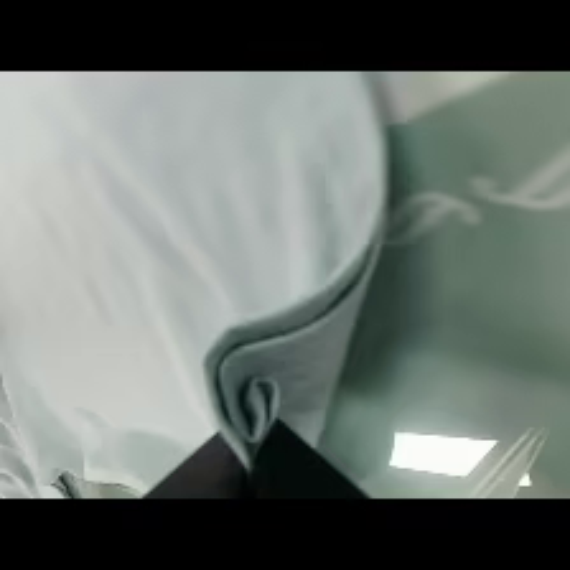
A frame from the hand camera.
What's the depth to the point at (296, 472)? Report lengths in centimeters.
14.5 cm
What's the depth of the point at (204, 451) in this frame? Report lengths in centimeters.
15.9 cm
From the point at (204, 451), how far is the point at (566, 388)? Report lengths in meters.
0.091 m
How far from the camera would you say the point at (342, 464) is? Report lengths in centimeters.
21.4 cm
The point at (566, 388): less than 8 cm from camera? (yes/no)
no
